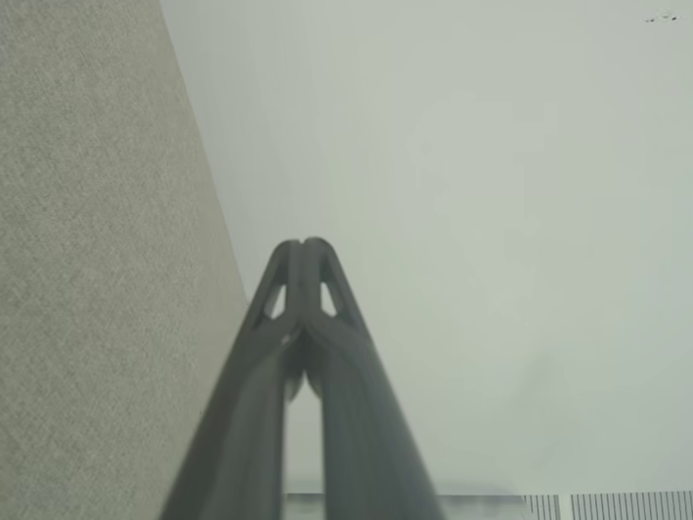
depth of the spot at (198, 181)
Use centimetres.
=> I'd say 40.5 centimetres.
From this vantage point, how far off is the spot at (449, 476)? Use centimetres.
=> It's roughly 129.8 centimetres from the lens.
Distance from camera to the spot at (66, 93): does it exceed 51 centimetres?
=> no
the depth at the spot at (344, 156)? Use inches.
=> I'd estimate 26.4 inches.
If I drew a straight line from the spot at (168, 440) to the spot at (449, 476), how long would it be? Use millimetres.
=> Around 1150 millimetres, point to point.
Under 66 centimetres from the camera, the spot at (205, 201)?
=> yes
